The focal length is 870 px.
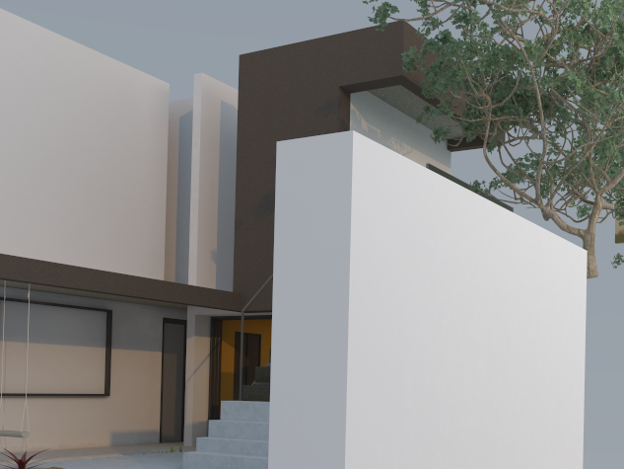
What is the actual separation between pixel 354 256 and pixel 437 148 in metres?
10.6

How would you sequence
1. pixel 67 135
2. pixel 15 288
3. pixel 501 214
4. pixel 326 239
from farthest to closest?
1. pixel 67 135
2. pixel 15 288
3. pixel 501 214
4. pixel 326 239

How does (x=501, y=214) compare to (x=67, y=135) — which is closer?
(x=501, y=214)

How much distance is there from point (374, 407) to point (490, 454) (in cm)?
170

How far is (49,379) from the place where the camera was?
1220 centimetres

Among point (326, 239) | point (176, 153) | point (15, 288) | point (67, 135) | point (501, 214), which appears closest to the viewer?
point (326, 239)

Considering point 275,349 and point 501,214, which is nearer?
point 275,349

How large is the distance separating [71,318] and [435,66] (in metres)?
6.19

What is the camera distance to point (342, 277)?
450cm

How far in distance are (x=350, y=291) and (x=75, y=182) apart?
30.4 ft

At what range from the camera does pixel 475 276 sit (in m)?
5.83

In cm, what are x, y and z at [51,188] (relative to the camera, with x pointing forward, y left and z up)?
(1262, 360, 61)

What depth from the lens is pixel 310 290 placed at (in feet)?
15.1

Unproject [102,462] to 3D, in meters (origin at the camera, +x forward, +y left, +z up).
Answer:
(9.75, 2.38, -2.56)

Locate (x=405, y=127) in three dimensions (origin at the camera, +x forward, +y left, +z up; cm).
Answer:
(1394, -147, 164)

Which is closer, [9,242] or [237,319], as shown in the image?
[9,242]

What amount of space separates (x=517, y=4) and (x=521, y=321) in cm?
377

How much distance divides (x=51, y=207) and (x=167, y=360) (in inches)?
124

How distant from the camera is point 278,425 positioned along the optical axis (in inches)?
180

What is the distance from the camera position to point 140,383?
1362 centimetres

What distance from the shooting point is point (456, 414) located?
5468mm

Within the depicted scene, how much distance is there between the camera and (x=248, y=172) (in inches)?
512

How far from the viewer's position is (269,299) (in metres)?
12.5
